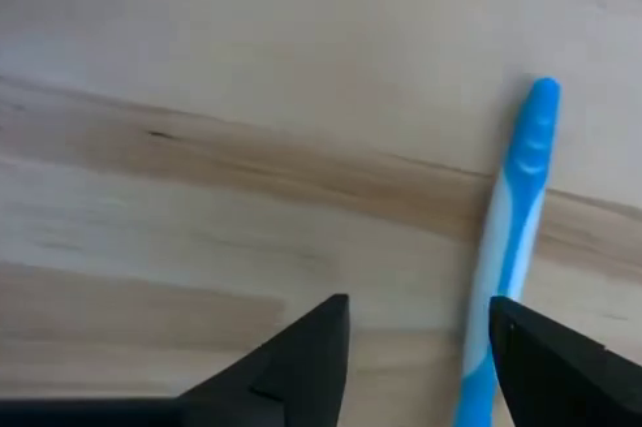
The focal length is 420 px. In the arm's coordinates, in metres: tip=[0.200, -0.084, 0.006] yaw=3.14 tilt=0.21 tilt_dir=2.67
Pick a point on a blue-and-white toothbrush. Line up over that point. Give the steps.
Blue-and-white toothbrush: at (505, 246)
Going straight down, the gripper lands at: (409, 286)
Gap right in the image: about 0.025 m
Gap up in the image: about 0.014 m
Image right, in the arm's axes = (cos(yaw), sin(yaw)) = (cos(3.14), sin(3.14)) = (-1.000, 0.002)
Image up, in the arm's axes = (-sin(yaw), cos(yaw)) = (-0.002, -1.000)
Move = gap right * image right + gap up * image up = 0.025 * (-1.000, 0.002) + 0.014 * (-0.002, -1.000) = (-0.025, -0.014) m
Target = tip + move = (0.200, -0.084) + (-0.025, -0.014) = (0.175, -0.098) m
Distance to move = sqrt((-0.025)^2 + (-0.014)^2) = 0.029 m
Lined up to begin with (within 0.02 m)? 0.029 >= 0.02, so no
